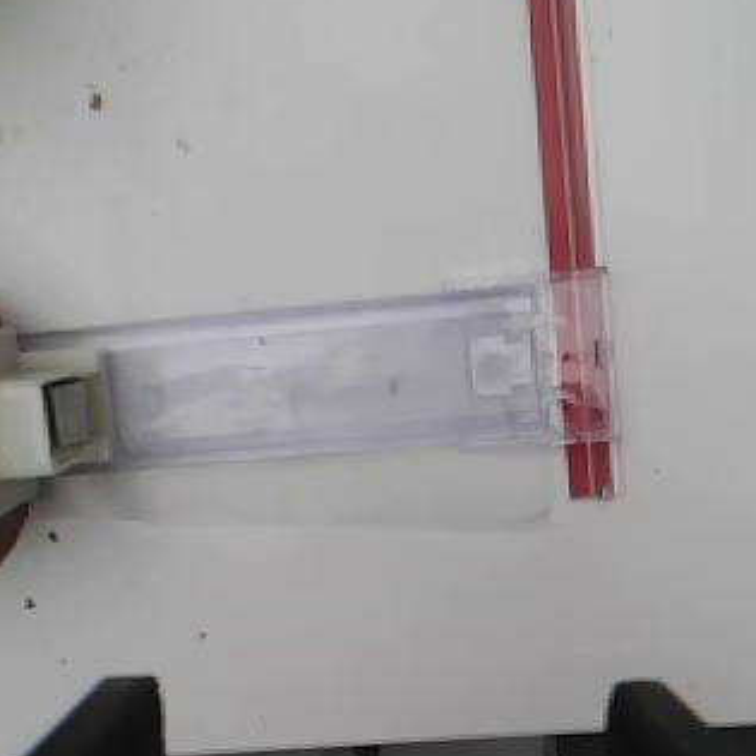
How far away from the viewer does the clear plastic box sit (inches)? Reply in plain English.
10.4 inches.
